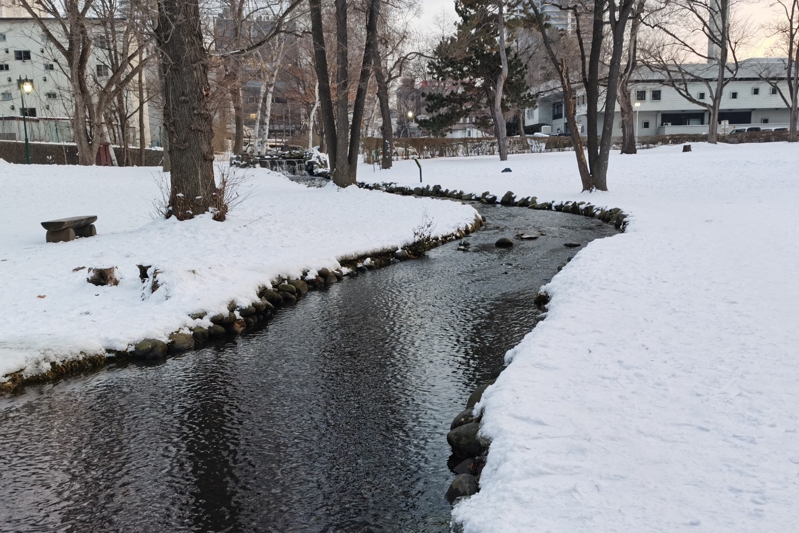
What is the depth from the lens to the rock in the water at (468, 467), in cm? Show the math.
Opposite edges: (454, 467), (483, 467)
Physical size across the line of sight ≈ 22.3 cm
Size in pixels = 483 − 454 = 29 px
Focal length ≈ 680 px
Depth = focal length × physical size / size in pixels = 680 × 22.3 / 29 = 522.9 cm
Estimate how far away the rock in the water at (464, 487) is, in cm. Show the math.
Opposite edges: (445, 495), (477, 481)
Physical size across the line of sight ≈ 24.4 cm
Size in pixels = √((477 − 445)² + (495 − 481)²) = 35 px
Depth = focal length × physical size / size in pixels = 680 × 24.4 / 35 = 474.1 cm
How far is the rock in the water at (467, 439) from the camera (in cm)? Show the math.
Opposite edges: (447, 441), (479, 441)
Physical size across the line of sight ≈ 25.5 cm
Size in pixels = 479 − 447 = 32 px
Depth = focal length × physical size / size in pixels = 680 × 25.5 / 32 = 541.9 cm
